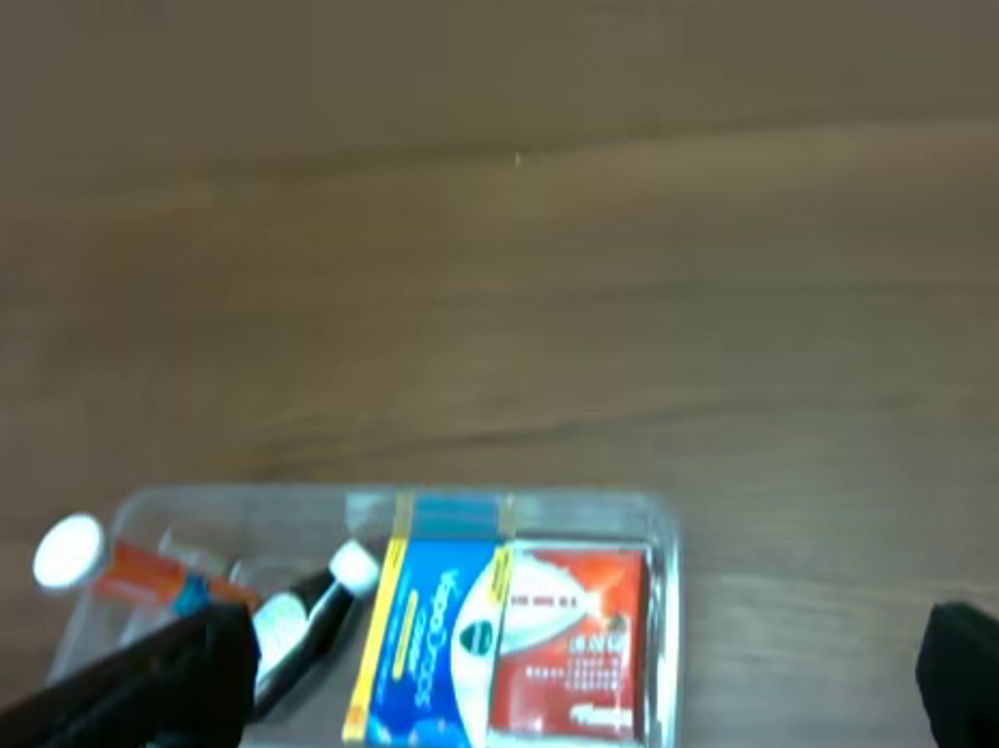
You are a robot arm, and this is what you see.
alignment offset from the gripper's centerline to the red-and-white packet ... Left 0.004 m, down 0.185 m
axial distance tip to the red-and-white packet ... 0.179 m
